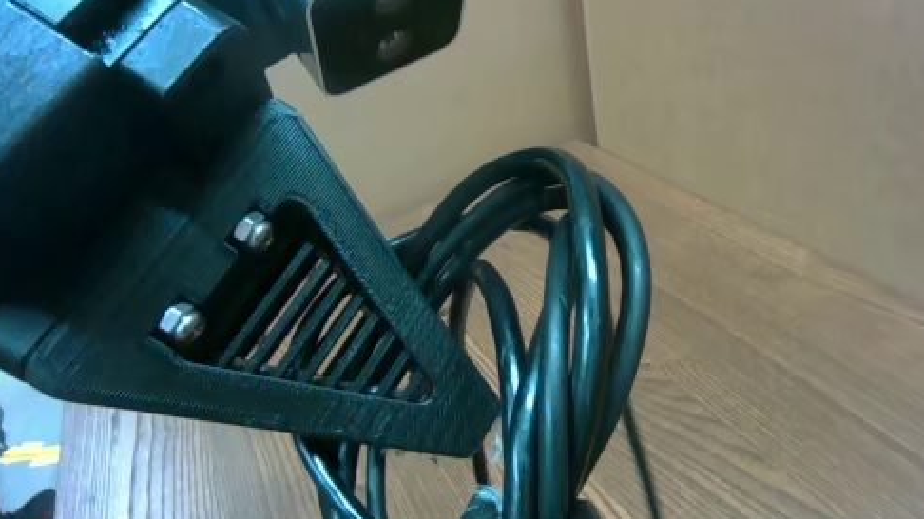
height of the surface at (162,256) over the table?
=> 383 mm
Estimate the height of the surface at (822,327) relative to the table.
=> 0 mm
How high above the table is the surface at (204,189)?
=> 389 mm
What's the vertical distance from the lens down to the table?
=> 430 mm
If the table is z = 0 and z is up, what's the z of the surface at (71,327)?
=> 379 mm
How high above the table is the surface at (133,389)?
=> 367 mm
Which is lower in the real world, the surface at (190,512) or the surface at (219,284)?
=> the surface at (190,512)
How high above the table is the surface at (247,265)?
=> 374 mm
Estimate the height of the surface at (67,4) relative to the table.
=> 422 mm
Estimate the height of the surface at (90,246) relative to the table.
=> 388 mm
